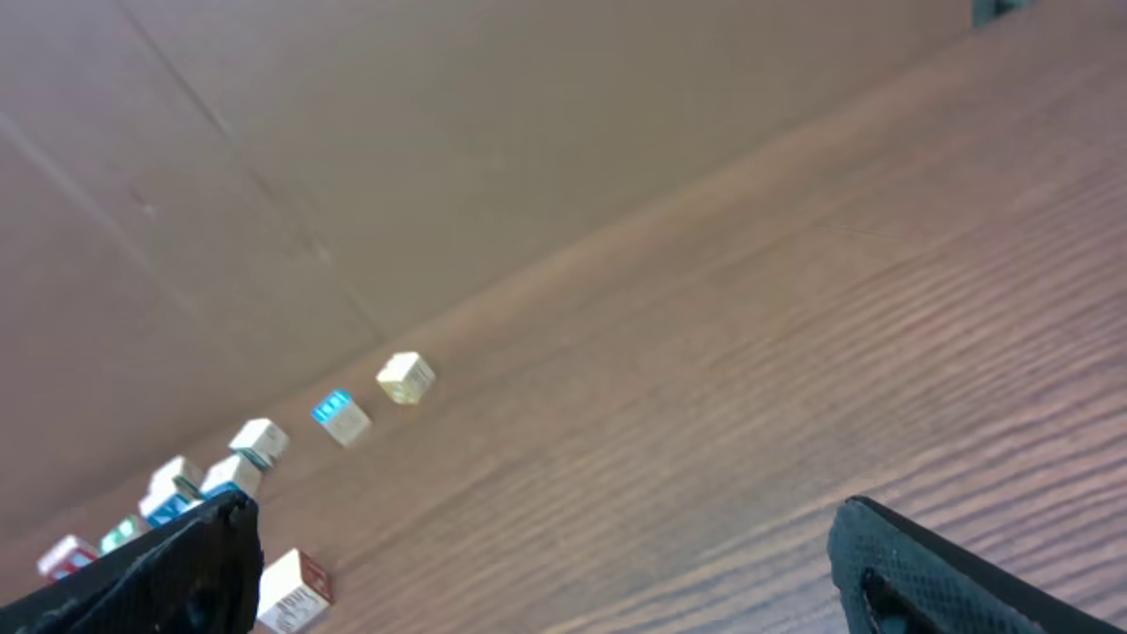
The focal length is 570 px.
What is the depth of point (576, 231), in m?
0.580
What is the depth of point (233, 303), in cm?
55.9
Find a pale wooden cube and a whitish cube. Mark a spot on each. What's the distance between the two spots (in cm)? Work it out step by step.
Pale wooden cube: pixel (405, 377), depth ≈ 46.5 cm
Whitish cube: pixel (259, 442), depth ≈ 49.8 cm
Difference across the image ≈ 15.0 cm
Depth difference = 49.8 - 46.5 = 3.3 cm
Straight-line distance = sqrt(difference across the image^2 + depth difference^2) = sqrt(15.0^2 + 3.3^2) = 15.4 cm
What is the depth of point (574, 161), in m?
0.544
